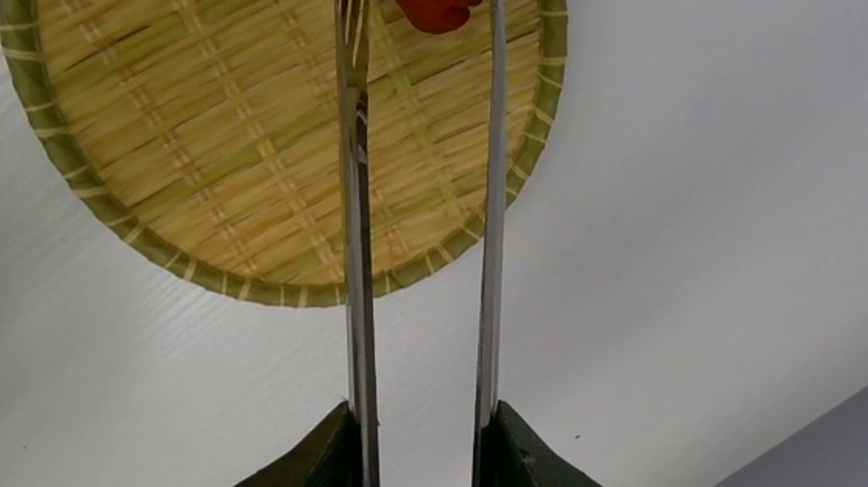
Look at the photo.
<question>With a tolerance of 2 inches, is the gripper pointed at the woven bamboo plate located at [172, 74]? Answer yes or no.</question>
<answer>no</answer>
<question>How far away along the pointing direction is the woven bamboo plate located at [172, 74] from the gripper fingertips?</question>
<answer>112 millimeters</answer>
